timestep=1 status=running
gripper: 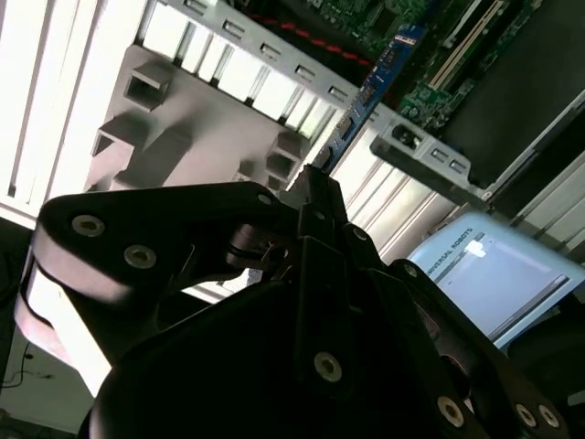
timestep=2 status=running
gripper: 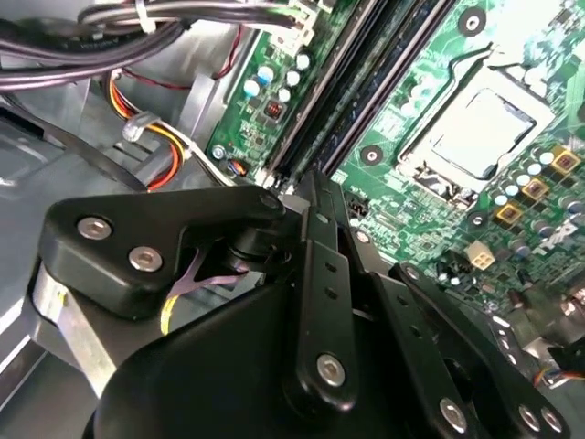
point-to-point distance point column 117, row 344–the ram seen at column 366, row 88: 152 millimetres
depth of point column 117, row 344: 67 millimetres
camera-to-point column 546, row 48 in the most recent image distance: 162 millimetres
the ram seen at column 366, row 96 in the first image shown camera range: 173 millimetres
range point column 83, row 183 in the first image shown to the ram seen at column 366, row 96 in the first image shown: 378 millimetres
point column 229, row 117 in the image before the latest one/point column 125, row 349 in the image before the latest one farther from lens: Point column 229, row 117 in the image before the latest one
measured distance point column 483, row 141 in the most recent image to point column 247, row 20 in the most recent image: 128 millimetres
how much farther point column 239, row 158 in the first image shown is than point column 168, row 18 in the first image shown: 67 millimetres
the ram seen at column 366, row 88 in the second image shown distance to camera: 173 millimetres
